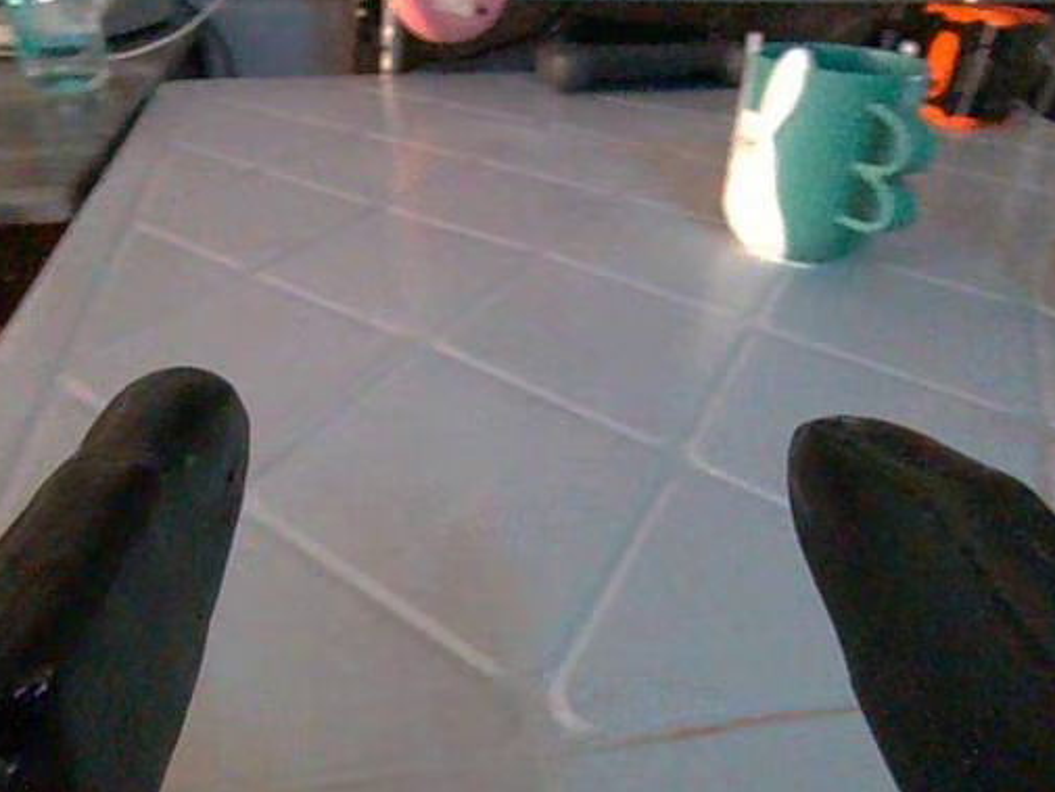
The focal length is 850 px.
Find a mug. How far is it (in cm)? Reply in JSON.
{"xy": [819, 151], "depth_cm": 36.6}
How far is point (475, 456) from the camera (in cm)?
26.2
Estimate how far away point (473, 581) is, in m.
0.216
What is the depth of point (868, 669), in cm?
8.5
